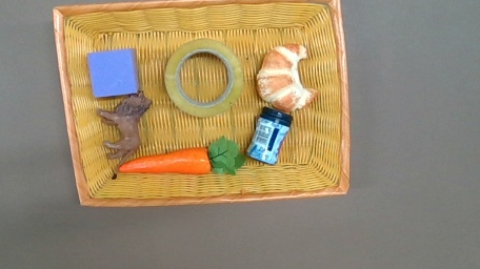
<question>If each had a box made to fit it snugly and you swapped their boxes, which would not fit in its new box, the yellow basket at pixel 253,24 or the purple block at pixel 112,68?</question>
<answer>the yellow basket</answer>
<question>If you're looking at the purple block at pixel 112,68 in the image and want to look at the croissant next, which way do you shift your gaze, left or right?</question>
<answer>right</answer>
<question>Hit the purple block at pixel 112,68 sideways toward the farthest side edge of the frame. Which way is that, left or right?</question>
<answer>right</answer>
<question>Pulling a blind down over this picture from the top, which disappears first: the croissant or the tape?</question>
<answer>the tape</answer>
<question>Scanned at equal distance, which of the purple block at pixel 112,68 or the tape would fill fewer pixels of a time-of-flight sensor's image?</question>
<answer>the purple block</answer>
<question>Turn the picture a quarter turn counterclockwise: would the croissant be above or below the tape?</question>
<answer>above</answer>
